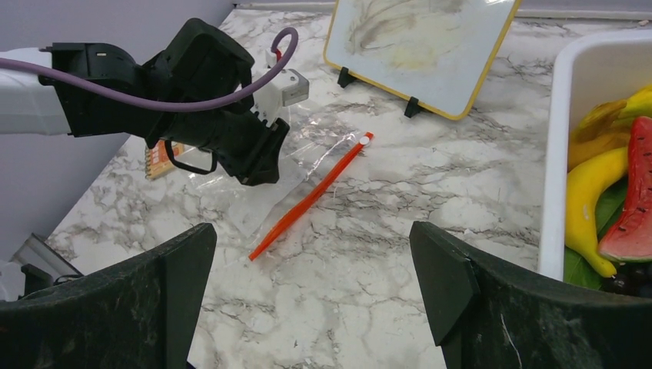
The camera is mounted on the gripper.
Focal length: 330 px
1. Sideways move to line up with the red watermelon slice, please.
Right by 0.261 metres.
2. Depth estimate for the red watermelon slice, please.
0.280 metres.
